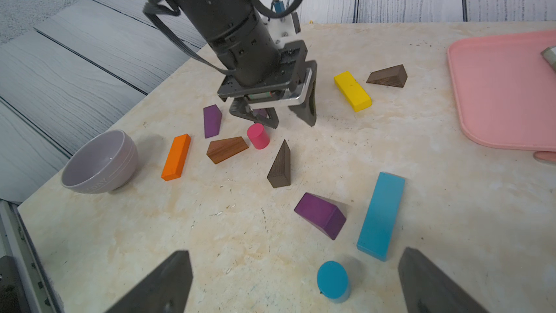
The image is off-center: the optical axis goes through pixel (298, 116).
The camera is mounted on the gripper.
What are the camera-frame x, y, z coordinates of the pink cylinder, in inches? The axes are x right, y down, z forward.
[-2.6, 0.3, 14.0]
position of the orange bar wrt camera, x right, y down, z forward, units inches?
[-8.4, 2.4, 15.0]
